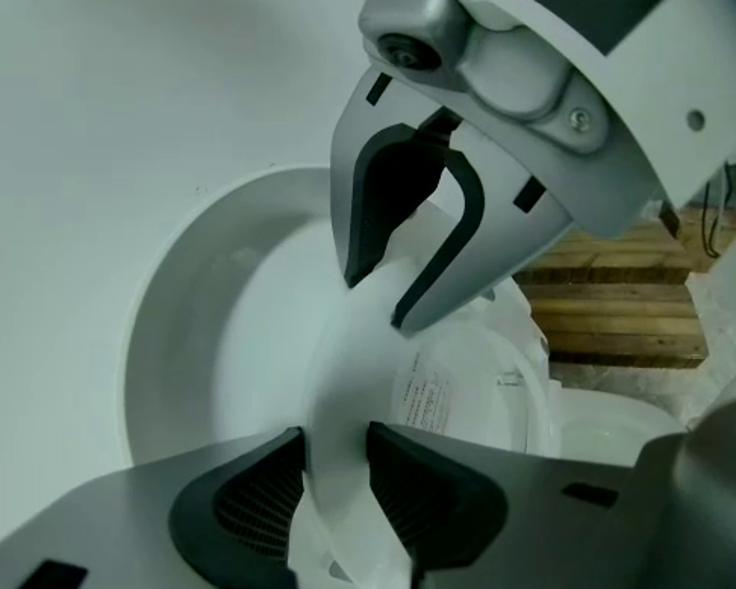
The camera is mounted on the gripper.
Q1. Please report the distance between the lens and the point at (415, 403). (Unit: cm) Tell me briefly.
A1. Estimated at 20.2 centimetres.

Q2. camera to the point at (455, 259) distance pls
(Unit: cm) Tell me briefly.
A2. It's 8.8 centimetres away.

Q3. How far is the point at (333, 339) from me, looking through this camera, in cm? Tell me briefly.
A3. The camera is 10.5 centimetres from the point at (333, 339).

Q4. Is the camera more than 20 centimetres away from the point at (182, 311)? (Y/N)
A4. N

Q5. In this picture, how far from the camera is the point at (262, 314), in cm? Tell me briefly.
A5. Approximately 12.1 centimetres.

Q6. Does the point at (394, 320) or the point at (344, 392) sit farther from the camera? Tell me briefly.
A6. The point at (394, 320) lies farther out.

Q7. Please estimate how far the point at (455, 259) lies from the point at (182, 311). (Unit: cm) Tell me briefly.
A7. That's roughly 11.9 centimetres.

